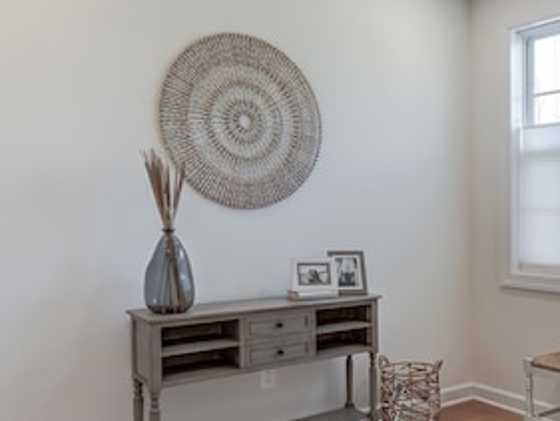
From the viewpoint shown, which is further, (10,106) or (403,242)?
(403,242)

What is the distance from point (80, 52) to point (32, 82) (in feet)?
0.80

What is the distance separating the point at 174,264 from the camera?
2867mm

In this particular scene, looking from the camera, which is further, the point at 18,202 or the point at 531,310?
the point at 531,310

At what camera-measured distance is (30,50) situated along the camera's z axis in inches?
113

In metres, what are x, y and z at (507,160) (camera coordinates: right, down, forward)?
(1.47, -0.32, 3.93)

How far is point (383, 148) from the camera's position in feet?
12.6

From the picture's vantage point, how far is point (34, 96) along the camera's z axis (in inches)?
113

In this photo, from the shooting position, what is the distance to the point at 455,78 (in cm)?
416

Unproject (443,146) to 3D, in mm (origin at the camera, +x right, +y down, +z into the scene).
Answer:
(1083, -420, 4091)

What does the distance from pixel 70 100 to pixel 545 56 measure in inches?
108

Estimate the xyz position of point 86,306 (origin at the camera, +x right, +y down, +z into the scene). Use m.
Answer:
(-0.83, 0.43, 2.96)

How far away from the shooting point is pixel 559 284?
11.7 ft

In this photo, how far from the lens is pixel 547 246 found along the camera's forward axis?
3715 mm

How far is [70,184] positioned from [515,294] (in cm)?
264

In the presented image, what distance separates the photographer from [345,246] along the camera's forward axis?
368 cm

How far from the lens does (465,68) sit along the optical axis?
13.8 ft

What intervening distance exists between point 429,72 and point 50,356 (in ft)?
8.90

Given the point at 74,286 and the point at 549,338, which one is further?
the point at 549,338

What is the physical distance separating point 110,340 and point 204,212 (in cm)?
73

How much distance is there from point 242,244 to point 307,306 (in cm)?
49
